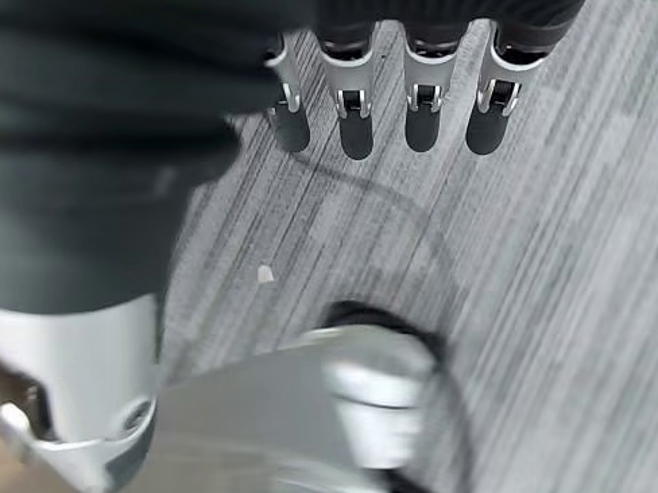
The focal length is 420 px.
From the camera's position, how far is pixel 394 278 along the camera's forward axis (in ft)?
2.027

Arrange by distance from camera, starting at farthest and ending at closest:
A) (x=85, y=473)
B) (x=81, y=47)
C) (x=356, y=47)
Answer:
(x=356, y=47)
(x=85, y=473)
(x=81, y=47)

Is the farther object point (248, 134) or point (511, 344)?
point (248, 134)

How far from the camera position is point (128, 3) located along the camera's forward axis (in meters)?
0.047

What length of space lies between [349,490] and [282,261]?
16.26 inches

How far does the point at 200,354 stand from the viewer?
2.119 ft

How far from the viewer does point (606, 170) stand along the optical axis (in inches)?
23.25

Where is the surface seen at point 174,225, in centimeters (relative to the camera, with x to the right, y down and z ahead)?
(-2.7, -0.4, 7.4)

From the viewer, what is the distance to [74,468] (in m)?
0.093

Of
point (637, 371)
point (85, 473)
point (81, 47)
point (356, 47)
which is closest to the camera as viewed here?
point (81, 47)

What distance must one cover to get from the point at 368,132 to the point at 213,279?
51.1 centimetres

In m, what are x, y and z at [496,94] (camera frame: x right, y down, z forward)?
(0.056, -0.051, 0.141)

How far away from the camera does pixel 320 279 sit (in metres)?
0.633

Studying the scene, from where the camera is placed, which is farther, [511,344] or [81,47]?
[511,344]

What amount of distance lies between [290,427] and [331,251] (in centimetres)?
39.8

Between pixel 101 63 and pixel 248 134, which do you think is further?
pixel 248 134

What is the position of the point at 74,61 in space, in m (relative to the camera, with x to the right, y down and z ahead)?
(-0.028, -0.020, 0.047)

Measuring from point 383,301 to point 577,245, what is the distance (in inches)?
11.15

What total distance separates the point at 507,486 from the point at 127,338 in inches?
25.57

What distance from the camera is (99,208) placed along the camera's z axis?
59 mm

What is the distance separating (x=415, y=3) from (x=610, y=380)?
0.653 metres

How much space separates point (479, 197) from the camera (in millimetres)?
612

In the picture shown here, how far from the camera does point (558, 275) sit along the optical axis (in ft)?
1.927
